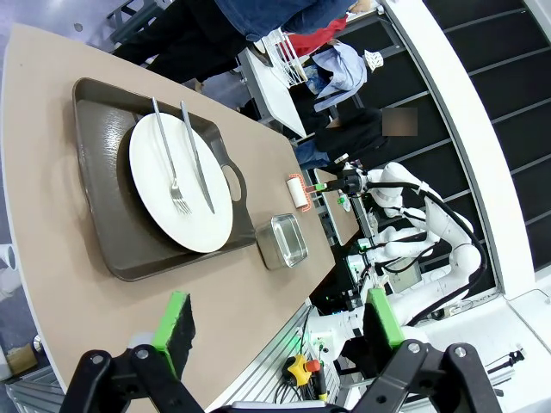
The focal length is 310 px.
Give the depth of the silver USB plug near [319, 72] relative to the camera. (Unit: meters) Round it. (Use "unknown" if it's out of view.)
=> unknown
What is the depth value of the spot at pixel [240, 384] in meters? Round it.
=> Around 0.68 m.
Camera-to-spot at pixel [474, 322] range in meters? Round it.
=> That's 3.57 m.
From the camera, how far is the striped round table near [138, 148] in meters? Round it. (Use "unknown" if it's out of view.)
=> unknown
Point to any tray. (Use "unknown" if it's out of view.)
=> [104, 215]
